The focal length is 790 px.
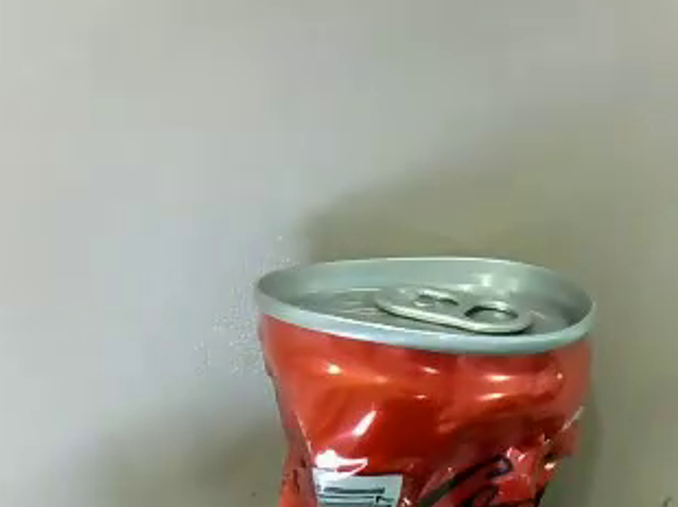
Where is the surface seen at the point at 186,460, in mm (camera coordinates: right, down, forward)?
(-32, 43, 159)

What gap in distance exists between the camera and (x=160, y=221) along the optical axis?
6.00 inches

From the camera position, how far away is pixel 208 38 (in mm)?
147

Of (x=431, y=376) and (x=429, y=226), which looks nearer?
(x=431, y=376)

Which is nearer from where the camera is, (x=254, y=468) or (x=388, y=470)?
(x=388, y=470)

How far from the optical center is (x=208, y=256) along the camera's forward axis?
0.15 metres

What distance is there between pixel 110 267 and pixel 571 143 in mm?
93

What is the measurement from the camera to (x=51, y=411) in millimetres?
160

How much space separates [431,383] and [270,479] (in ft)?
0.22

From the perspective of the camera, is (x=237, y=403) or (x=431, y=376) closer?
(x=431, y=376)

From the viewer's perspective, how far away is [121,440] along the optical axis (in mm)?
160

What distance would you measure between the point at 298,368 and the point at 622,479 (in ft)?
0.27

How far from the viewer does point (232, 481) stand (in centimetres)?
15.9

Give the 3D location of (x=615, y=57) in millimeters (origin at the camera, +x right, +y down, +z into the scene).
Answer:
(52, -38, 141)

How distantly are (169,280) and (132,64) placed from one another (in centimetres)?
4.3

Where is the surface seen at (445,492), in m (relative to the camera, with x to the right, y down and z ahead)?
(0.016, 0.036, 0.114)

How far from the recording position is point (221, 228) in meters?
0.15

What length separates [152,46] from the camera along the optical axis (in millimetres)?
148

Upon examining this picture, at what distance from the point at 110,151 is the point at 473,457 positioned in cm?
9.0

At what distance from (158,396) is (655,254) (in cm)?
10.3

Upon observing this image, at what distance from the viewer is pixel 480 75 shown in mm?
144
